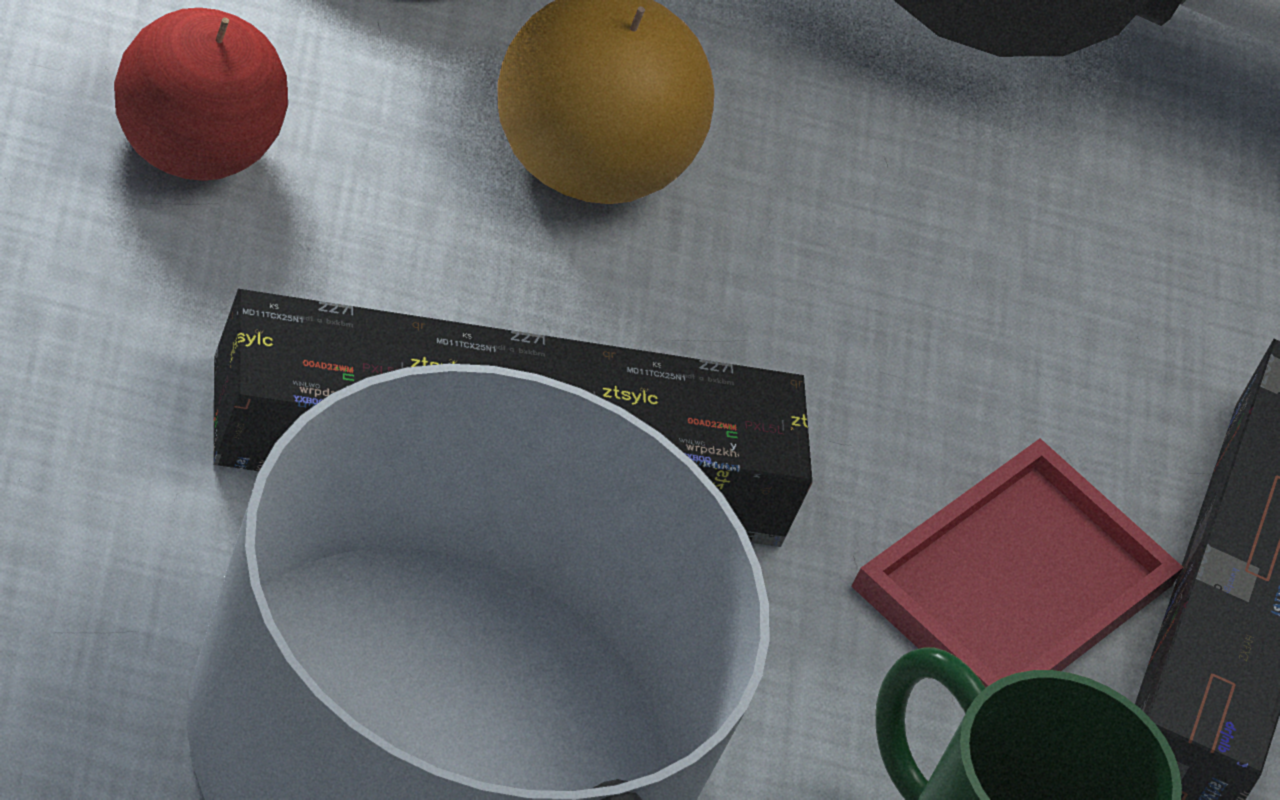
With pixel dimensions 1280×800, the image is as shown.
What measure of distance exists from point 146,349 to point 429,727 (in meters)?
0.174

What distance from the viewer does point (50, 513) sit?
1.825m

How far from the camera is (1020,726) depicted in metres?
1.796

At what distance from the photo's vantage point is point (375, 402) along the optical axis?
1781 millimetres

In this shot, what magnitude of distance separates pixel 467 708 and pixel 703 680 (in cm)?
7.9

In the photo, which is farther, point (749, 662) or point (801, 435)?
point (801, 435)

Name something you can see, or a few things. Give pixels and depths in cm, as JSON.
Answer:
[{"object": "pot", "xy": [477, 604], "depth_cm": 184.6}, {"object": "mug", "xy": [1026, 738], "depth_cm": 180.2}]

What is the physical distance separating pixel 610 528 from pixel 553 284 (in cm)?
15.3

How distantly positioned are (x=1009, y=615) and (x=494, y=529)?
19.0 centimetres

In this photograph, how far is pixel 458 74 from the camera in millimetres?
2005

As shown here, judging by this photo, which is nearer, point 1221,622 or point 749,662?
point 749,662

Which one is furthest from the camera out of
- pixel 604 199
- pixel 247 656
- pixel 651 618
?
pixel 604 199

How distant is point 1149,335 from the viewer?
201.9 centimetres

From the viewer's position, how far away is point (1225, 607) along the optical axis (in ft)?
6.205

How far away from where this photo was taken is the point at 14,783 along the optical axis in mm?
1753

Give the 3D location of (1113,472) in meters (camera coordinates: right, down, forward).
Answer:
(0.168, 0.026, 1.971)

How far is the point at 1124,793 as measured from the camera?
5.890 ft

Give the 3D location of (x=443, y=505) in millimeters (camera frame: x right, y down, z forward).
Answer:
(-65, 35, 1838)
